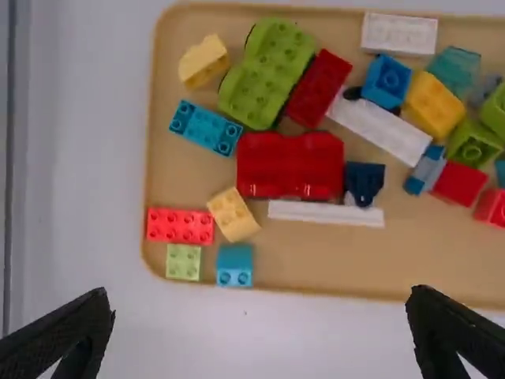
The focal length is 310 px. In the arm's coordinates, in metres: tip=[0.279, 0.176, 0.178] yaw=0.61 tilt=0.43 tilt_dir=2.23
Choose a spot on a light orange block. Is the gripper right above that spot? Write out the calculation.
Light orange block: pixel (233, 214)
Spot straight below the gripper: (265, 221)
Gap right in the image ≈ -0.030 m
Gap up in the image ≈ 0.009 m
Image right, in the arm's axes = (cos(yaw), sin(yaw)) = (cos(0.61), sin(0.61)) = (0.820, 0.573)
Image up, in the arm's axes = (-sin(yaw), cos(yaw)) = (-0.573, 0.820)
Move = gap right × image right + gap up × image up = -0.030 × (0.820, 0.573) + 0.009 × (-0.573, 0.820) = (-0.030, -0.010) m
New position = tip + move = (0.279, 0.176) + (-0.030, -0.010) = (0.249, 0.166) m
Length of the move = √((-0.030)² + (-0.010)²) = 0.032 m
Lined up (within 0.02 m)? 0.032 ≥ 0.02, so no
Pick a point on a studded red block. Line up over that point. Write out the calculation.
Studded red block: pixel (180, 226)
Spot straight below the gripper: (265, 221)
Gap right in the image ≈ -0.082 m
Gap up in the image ≈ -0.002 m
Image right, in the arm's axes = (cos(yaw), sin(yaw)) = (cos(0.61), sin(0.61)) = (0.820, 0.573)
Image up, in the arm's axes = (-sin(yaw), cos(yaw)) = (-0.573, 0.820)
Move = gap right × image right + gap up × image up = -0.082 × (0.820, 0.573) + (-0.002) × (-0.573, 0.820) = (-0.066, -0.049) m
New position = tip + move = (0.279, 0.176) + (-0.066, -0.049) = (0.213, 0.127) m
Length of the move = √((-0.066)² + (-0.049)²) = 0.082 m
Lined up to begin with (within 0.02 m)? 0.082 ≥ 0.02, so no
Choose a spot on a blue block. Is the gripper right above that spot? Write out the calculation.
Blue block: pixel (387, 80)
Spot straight below the gripper: (265, 221)
Gap right in the image ≈ 0.105 m
Gap up in the image ≈ 0.124 m
Image right, in the arm's axes = (cos(yaw), sin(yaw)) = (cos(0.61), sin(0.61)) = (0.820, 0.573)
Image up, in the arm's axes = (-sin(yaw), cos(yaw)) = (-0.573, 0.820)
Move = gap right × image right + gap up × image up = 0.105 × (0.820, 0.573) + 0.124 × (-0.573, 0.820) = (0.015, 0.162) m
New position = tip + move = (0.279, 0.176) + (0.015, 0.162) = (0.294, 0.338) m
Length of the move = √(0.015² + 0.162²) = 0.163 m
Lined up (within 0.02 m)? 0.163 ≥ 0.02, so no
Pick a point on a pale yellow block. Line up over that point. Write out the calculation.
Pale yellow block: pixel (203, 61)
Spot straight below the gripper: (265, 221)
Gap right in the image ≈ -0.054 m
Gap up in the image ≈ 0.145 m
Image right, in the arm's axes = (cos(yaw), sin(yaw)) = (cos(0.61), sin(0.61)) = (0.820, 0.573)
Image up, in the arm's axes = (-sin(yaw), cos(yaw)) = (-0.573, 0.820)
Move = gap right × image right + gap up × image up = -0.054 × (0.820, 0.573) + 0.145 × (-0.573, 0.820) = (-0.127, 0.088) m
New position = tip + move = (0.279, 0.176) + (-0.127, 0.088) = (0.152, 0.264) m
Length of the move = √((-0.127)² + 0.088²) = 0.155 m
Lined up to begin with (within 0.02 m)? 0.155 ≥ 0.02, so no
